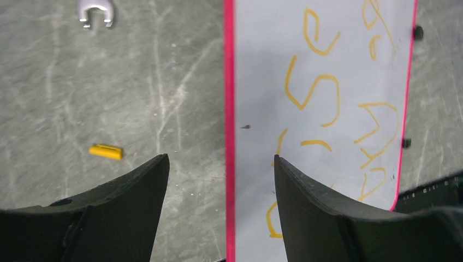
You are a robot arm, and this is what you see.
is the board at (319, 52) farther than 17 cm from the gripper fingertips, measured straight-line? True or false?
False.
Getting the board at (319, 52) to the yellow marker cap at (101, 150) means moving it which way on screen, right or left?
Left.
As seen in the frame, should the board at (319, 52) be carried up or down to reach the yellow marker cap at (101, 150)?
Down.
